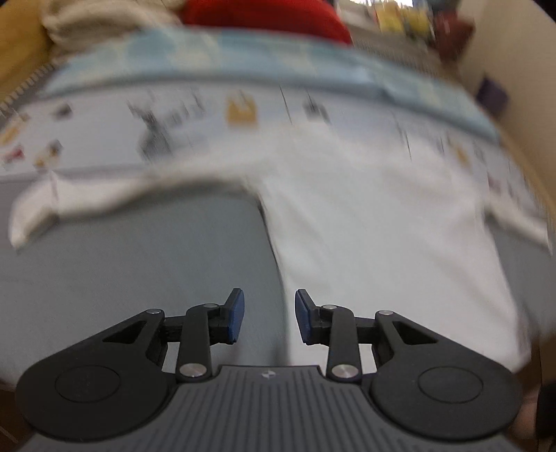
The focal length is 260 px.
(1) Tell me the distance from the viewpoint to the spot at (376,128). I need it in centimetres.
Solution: About 49.8 centimetres.
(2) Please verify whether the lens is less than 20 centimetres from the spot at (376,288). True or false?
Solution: False.
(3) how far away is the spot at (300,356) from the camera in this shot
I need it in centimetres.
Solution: About 22.2 centimetres.
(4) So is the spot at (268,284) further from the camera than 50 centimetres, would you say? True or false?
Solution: False.
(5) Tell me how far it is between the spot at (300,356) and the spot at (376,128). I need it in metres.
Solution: About 0.484 metres.
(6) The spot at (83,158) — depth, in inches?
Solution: About 13.2 inches.
